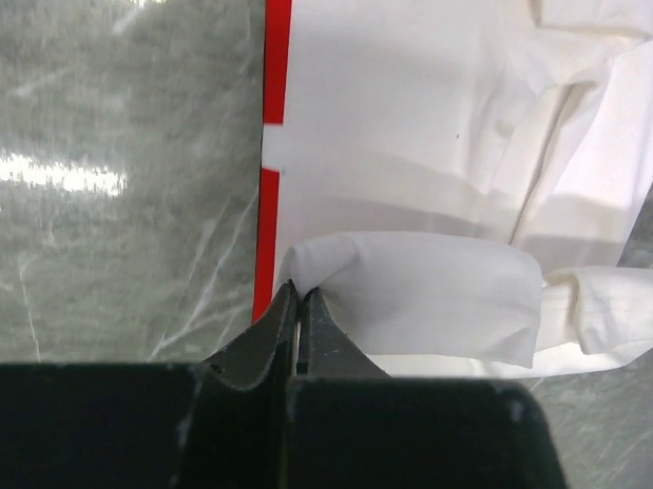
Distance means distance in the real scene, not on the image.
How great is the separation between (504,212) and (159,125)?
18.9cm

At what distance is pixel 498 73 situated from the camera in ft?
0.679

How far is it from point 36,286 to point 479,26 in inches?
9.42

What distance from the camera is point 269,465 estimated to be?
6.6 centimetres

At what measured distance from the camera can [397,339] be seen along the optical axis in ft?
0.561

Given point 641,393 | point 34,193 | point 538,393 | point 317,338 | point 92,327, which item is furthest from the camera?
point 641,393

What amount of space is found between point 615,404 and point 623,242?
0.681 ft

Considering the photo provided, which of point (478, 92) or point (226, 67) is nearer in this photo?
point (226, 67)

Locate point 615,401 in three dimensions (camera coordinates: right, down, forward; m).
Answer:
(0.276, 0.149, 0.393)

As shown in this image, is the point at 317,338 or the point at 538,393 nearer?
the point at 317,338

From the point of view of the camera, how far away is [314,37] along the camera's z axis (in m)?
0.175

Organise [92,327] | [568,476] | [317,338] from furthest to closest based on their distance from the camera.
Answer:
[568,476] → [92,327] → [317,338]

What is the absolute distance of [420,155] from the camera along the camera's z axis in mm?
211

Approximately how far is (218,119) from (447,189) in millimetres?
122

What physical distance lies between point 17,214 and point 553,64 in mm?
259

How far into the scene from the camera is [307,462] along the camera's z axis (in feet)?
0.097

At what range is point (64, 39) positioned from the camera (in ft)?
0.492

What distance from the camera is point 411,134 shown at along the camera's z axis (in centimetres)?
20.6

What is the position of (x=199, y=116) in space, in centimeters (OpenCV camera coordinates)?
(-5.4, -5.5, 17.5)

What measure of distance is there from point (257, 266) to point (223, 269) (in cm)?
1.8

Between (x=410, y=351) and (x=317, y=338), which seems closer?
(x=317, y=338)

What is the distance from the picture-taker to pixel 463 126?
0.212 metres

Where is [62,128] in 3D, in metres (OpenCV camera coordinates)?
(-0.105, -0.047, 0.162)
